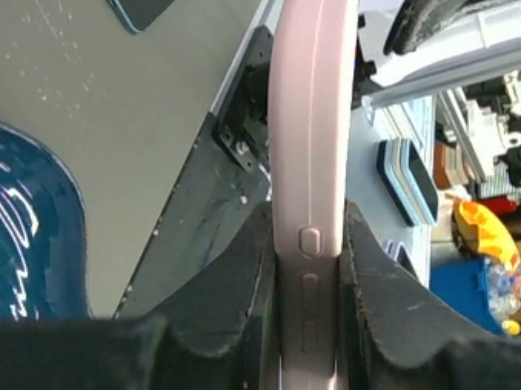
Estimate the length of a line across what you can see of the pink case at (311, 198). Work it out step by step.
Physical size ≈ 1.1 cm
Opposite edges: (272, 196), (342, 201)
Size in pixels = √((342 − 272)² + (201 − 196)²) = 70 px
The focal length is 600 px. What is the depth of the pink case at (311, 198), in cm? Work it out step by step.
Distance = focal length × physical size ÷ size in pixels = 600 × 1.1 ÷ 70 = 9.4 cm
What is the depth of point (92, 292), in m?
0.411
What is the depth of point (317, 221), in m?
0.098
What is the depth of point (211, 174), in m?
0.564
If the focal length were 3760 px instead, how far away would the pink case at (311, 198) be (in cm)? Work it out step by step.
Distance = focal length × physical size ÷ size in pixels = 3760 × 1.1 ÷ 70 = 59.1 cm
